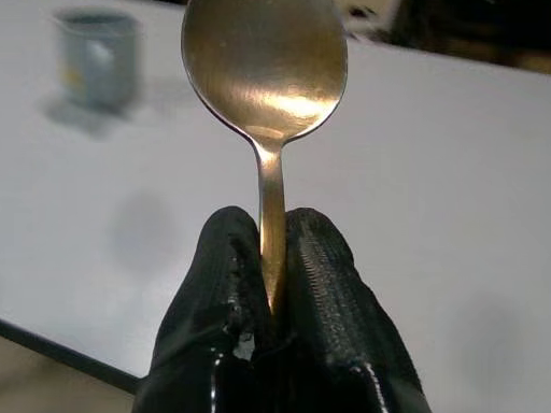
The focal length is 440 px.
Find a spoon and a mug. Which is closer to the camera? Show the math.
Spoon: pixel (265, 52), depth: about 12.3 cm
Mug: pixel (97, 38), depth: about 37.3 cm
Depths: 12.3 < 37.3
Closer to the camera: spoon
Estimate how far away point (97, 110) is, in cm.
42.0
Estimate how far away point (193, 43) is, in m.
0.122
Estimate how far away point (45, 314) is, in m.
0.227
